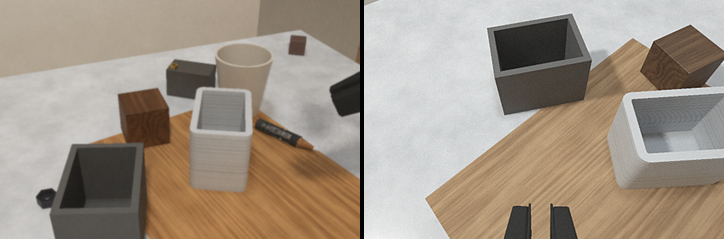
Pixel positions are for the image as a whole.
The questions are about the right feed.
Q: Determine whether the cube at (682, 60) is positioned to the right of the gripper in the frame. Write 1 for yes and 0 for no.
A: 1
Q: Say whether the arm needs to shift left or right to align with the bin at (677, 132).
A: right
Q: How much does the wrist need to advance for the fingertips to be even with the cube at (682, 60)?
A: ~0.200 m
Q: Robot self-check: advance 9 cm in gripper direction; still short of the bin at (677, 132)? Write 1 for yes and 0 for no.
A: 1
